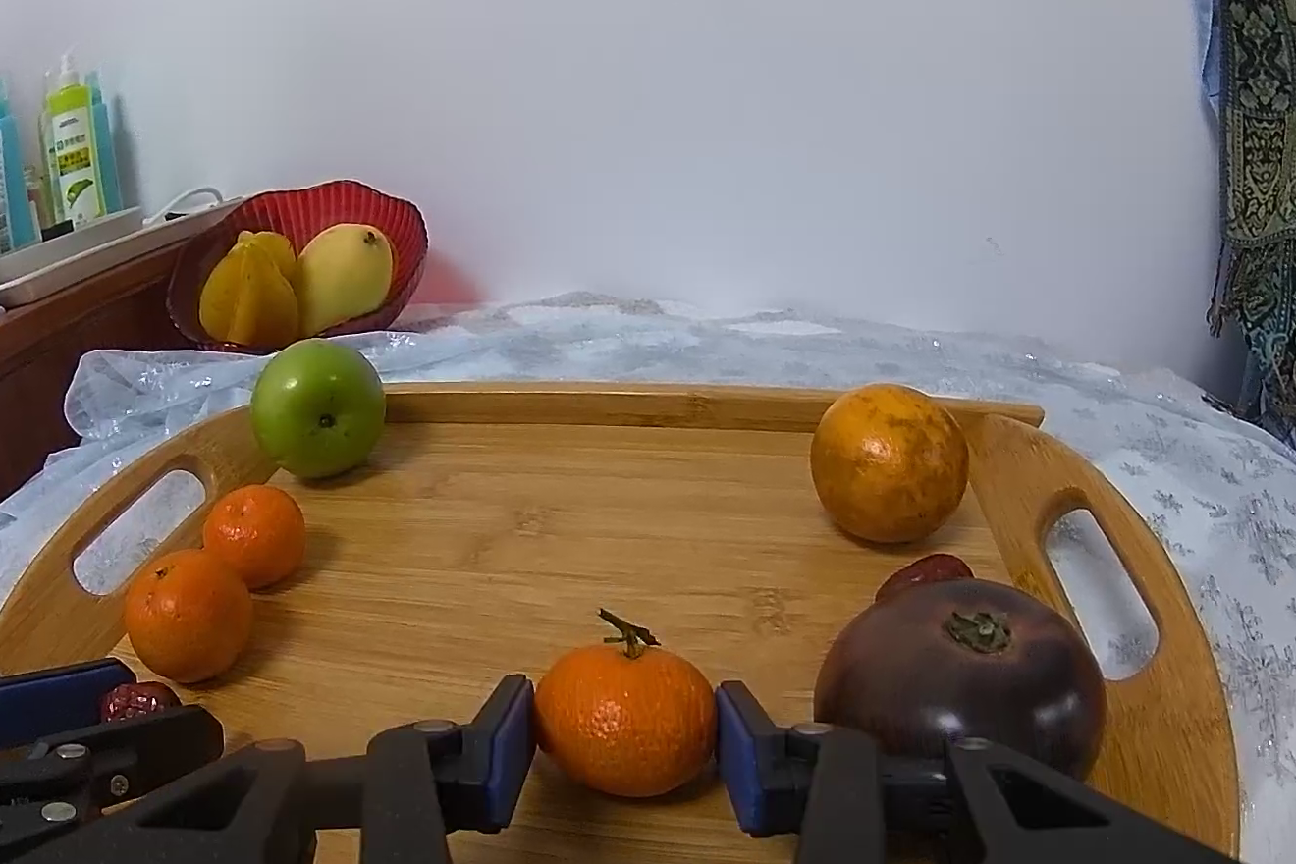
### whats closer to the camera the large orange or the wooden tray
the large orange

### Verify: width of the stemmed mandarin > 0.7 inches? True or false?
true

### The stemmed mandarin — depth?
5.1 inches

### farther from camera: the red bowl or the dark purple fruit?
the red bowl

